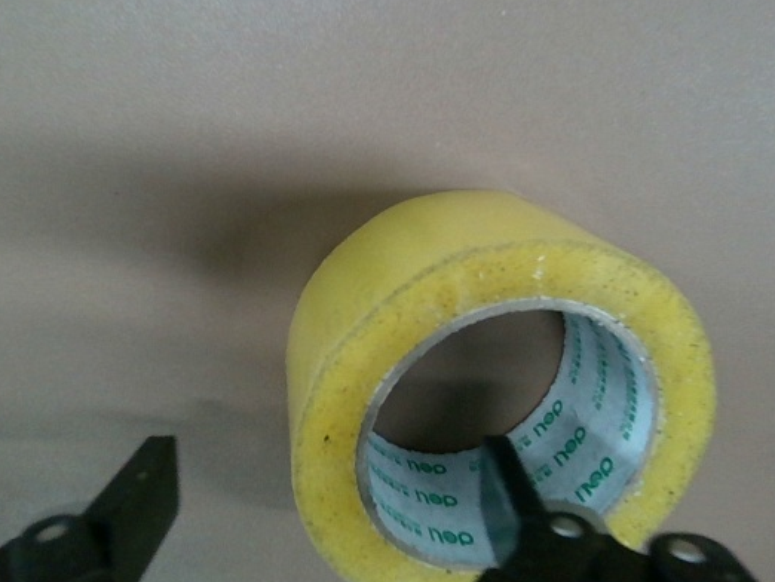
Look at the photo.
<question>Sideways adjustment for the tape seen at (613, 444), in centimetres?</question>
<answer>Right: 8.0 centimetres</answer>
